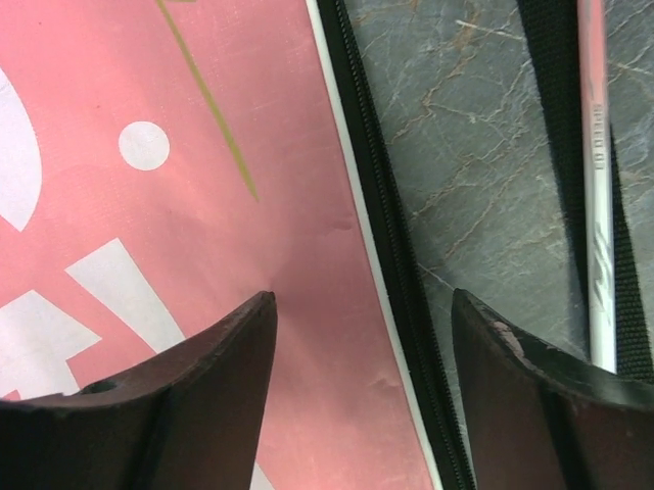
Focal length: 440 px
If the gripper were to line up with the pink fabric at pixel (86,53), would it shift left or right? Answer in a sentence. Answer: The pink fabric at pixel (86,53) is positioned to the gripper's left.
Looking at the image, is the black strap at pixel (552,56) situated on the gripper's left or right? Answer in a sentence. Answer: For alignment with the black strap at pixel (552,56), the direction of travel is right.
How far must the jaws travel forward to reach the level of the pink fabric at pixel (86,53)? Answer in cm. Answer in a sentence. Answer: Ignoring sideways offset, the pink fabric at pixel (86,53) is ahead of the fingertips along the tool axis by 5.7cm.
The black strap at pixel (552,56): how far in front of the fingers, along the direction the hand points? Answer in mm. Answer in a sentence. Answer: To be level with the black strap at pixel (552,56), the gripper must still advance 55mm.
